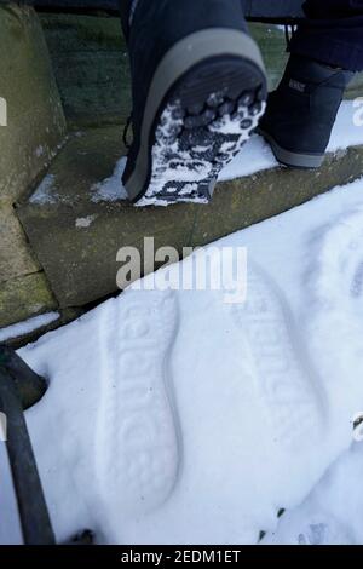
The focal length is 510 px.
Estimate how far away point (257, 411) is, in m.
0.61
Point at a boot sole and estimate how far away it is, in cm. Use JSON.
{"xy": [197, 116], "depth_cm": 49.1}
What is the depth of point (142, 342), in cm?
68.2
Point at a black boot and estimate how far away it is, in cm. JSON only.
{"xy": [304, 111], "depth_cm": 72.9}
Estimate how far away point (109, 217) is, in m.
0.68
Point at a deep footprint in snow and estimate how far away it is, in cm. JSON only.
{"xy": [137, 401], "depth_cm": 63.2}
